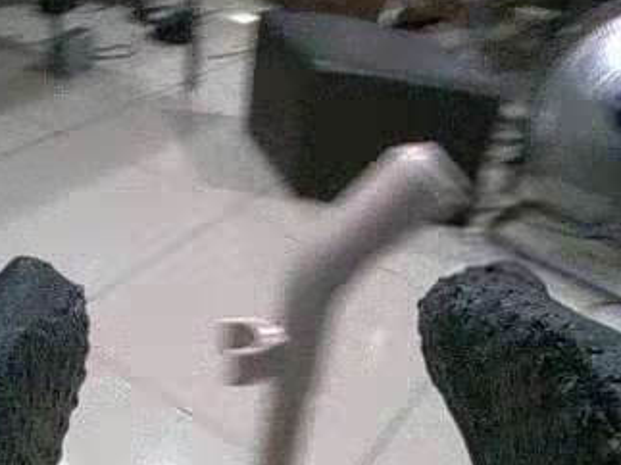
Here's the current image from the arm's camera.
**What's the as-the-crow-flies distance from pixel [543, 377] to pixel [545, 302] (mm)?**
15 mm

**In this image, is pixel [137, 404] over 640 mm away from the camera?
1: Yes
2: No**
1

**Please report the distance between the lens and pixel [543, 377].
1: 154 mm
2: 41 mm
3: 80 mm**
3

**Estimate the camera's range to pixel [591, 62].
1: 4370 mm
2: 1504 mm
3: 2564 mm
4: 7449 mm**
2

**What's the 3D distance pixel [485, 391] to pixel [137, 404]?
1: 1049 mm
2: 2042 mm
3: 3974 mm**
1

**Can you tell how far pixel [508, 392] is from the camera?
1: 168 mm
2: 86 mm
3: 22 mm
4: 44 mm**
2

